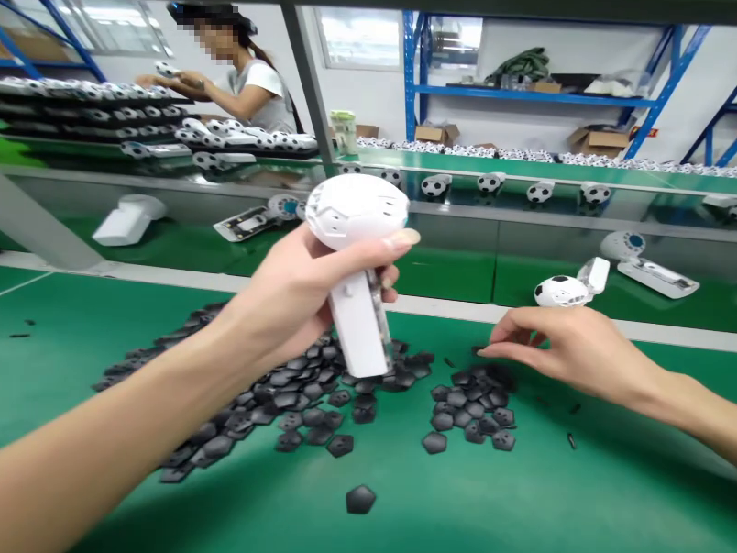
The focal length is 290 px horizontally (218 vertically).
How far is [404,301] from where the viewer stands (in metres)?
0.37

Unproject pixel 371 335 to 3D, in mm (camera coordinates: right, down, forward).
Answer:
(3, 52, 192)

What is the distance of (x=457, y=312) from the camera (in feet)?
1.15

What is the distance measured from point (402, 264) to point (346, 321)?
291mm

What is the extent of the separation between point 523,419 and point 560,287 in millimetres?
202

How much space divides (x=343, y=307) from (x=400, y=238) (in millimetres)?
68

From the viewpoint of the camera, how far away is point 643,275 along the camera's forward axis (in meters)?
0.36

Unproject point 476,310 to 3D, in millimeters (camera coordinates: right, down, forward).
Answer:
(140, 60, 349)

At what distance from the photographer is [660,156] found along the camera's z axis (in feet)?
6.45

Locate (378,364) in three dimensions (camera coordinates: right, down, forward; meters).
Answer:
(0.008, 0.081, 0.197)

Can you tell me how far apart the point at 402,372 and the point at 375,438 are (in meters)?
0.07

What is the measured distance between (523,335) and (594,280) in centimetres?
18.9

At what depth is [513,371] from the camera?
258 mm

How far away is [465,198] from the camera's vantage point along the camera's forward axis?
813 millimetres

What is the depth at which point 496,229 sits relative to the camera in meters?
0.56

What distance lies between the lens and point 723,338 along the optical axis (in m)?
0.24

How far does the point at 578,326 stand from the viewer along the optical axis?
6.85 inches
